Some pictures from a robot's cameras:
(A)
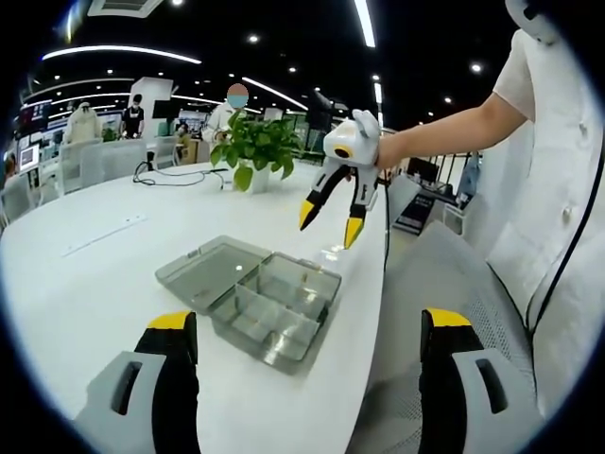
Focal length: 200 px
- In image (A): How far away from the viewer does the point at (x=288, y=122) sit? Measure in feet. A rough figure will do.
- ~2 feet.
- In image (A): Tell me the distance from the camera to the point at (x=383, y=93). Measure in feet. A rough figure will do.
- ~12 feet.
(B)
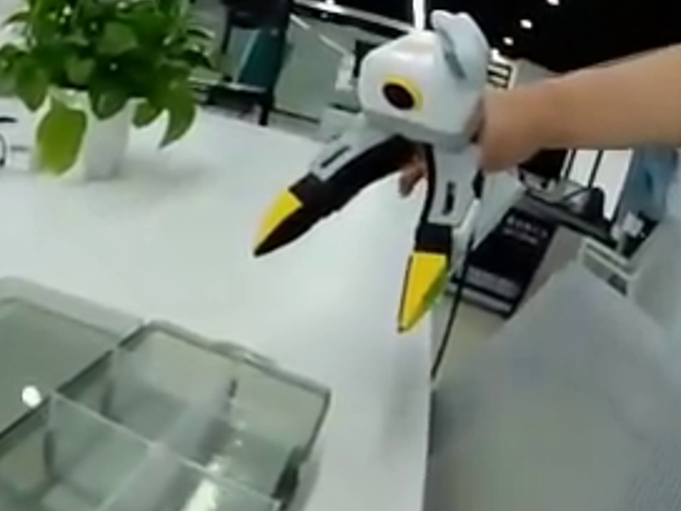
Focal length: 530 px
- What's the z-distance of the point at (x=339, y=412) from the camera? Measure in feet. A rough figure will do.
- ~1 foot.
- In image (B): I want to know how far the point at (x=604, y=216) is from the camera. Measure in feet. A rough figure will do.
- ~10 feet.
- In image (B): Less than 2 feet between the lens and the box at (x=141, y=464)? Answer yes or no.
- Yes.
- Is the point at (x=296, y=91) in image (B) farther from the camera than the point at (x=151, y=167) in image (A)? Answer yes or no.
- Yes.
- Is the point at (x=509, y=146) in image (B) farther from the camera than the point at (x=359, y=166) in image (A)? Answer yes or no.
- Yes.
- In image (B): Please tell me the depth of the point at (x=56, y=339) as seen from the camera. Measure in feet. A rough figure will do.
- ~1 foot.
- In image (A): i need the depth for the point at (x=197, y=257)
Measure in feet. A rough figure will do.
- ~1 foot.
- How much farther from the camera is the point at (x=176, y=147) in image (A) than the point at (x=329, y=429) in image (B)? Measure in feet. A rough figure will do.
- 7 feet.
